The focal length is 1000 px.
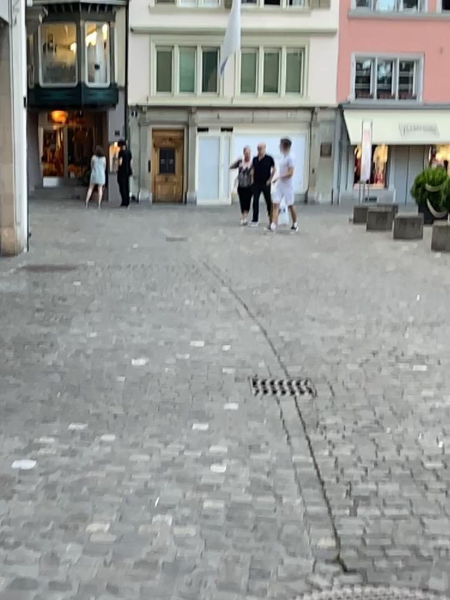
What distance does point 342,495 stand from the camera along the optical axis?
408 centimetres

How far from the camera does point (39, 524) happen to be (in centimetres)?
359

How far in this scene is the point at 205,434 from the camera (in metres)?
4.88

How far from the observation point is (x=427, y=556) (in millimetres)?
3434
